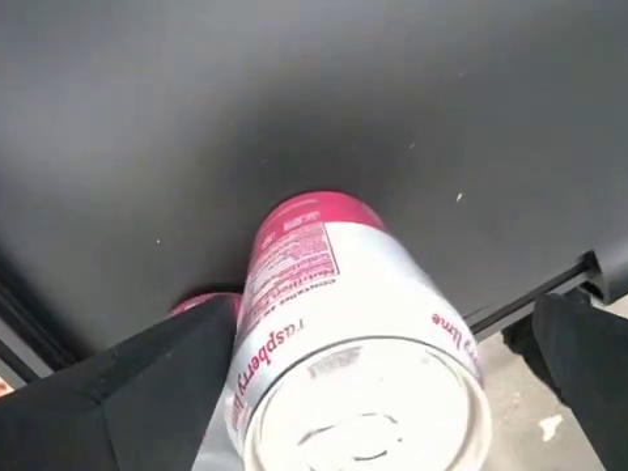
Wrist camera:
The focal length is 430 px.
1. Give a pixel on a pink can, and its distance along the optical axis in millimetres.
[342, 355], 87 mm
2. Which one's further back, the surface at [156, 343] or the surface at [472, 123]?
the surface at [472, 123]
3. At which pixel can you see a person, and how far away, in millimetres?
I can't answer that: there isn't a person in the photo.
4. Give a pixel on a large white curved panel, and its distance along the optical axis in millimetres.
There isn't a large white curved panel in this view.
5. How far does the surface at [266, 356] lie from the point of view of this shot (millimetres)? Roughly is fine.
91 mm
